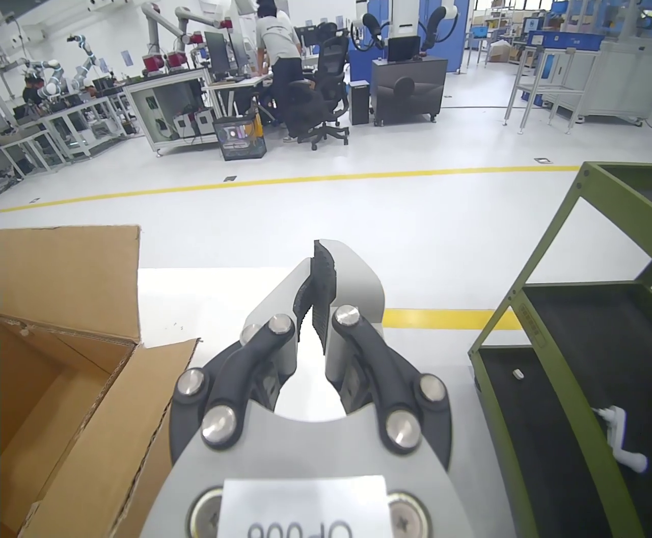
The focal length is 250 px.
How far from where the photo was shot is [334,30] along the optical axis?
2639mm

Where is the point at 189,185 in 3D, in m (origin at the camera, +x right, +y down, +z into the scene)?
(-1.263, -0.746, 2.439)

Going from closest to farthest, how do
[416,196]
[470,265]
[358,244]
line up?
[470,265]
[358,244]
[416,196]

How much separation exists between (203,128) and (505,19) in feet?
22.953

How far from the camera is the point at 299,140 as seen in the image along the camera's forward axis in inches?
114.83

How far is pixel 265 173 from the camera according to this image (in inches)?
95.59

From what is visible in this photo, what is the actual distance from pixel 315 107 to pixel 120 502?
3.076 metres

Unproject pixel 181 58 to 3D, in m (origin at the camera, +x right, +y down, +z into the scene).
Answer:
(-1.757, -2.663, 3.061)

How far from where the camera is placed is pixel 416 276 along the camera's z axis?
49.84 inches

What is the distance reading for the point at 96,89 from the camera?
12.094ft

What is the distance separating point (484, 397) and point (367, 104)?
346.0 centimetres

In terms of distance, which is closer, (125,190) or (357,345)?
(357,345)

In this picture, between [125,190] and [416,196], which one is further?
[125,190]

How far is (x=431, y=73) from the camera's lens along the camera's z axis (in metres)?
2.711

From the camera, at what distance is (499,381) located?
0.733 m

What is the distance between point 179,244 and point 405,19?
3514 mm

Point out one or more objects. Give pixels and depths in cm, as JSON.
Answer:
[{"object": "green cart", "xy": [561, 326], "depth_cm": 50.2}]

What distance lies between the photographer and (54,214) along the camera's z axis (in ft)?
7.792
